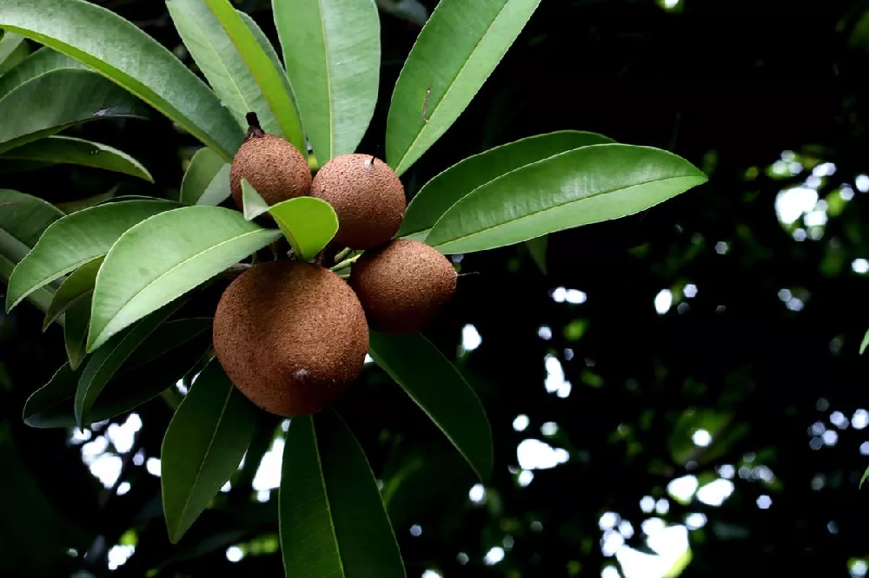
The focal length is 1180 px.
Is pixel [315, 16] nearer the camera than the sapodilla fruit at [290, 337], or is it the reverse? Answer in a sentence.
When pixel [315, 16] and the sapodilla fruit at [290, 337] are compared by distance to the camera, the closer is the sapodilla fruit at [290, 337].

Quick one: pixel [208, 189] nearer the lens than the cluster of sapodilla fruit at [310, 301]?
No

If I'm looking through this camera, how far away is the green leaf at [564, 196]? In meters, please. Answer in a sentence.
The camera sees the green leaf at [564, 196] at a depth of 0.486 m.

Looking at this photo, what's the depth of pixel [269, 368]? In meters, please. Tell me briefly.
In camera coordinates, pixel [269, 368] has a depth of 0.433 m.

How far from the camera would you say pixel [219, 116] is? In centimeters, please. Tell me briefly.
Pixel [219, 116] appears at a camera distance of 50.0 cm.

